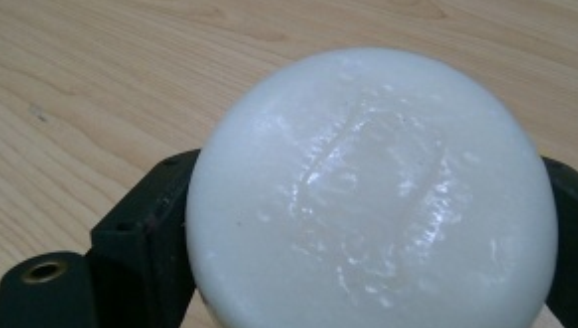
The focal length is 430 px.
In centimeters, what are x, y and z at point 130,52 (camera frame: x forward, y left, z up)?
(27.2, 9.7, 6.8)

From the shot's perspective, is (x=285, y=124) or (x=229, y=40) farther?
(x=229, y=40)

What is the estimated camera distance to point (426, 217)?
0.223 feet

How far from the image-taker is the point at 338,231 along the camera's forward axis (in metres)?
0.07

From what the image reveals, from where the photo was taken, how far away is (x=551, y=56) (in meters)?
0.24

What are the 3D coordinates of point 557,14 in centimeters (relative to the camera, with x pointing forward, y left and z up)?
(25.1, -16.5, 9.2)

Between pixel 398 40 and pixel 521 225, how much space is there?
20.7 centimetres

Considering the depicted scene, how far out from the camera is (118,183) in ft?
0.74

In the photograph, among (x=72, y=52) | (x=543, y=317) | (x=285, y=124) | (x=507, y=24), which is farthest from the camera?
(x=72, y=52)

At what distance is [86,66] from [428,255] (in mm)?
260

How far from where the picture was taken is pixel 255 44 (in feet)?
0.87

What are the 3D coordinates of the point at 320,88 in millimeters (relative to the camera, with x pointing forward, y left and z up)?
(80, -6, 14)

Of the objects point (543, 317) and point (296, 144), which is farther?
point (543, 317)

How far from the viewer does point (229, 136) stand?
8.0cm

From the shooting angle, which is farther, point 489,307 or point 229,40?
point 229,40

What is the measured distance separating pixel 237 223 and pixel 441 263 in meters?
0.03

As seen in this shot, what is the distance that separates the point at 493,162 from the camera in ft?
0.23

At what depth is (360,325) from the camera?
0.06 meters

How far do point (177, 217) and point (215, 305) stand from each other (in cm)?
1.8

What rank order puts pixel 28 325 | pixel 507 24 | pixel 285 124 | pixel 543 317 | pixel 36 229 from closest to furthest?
1. pixel 28 325
2. pixel 285 124
3. pixel 543 317
4. pixel 36 229
5. pixel 507 24

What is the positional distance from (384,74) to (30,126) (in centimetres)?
23.7

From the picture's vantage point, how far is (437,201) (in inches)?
2.71

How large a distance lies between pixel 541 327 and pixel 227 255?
160mm
